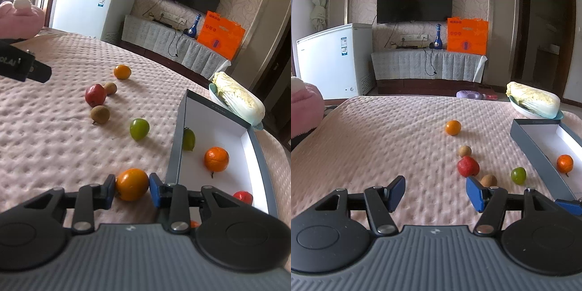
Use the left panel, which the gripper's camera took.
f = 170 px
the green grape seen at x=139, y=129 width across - 3 cm
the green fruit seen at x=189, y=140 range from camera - 23 cm
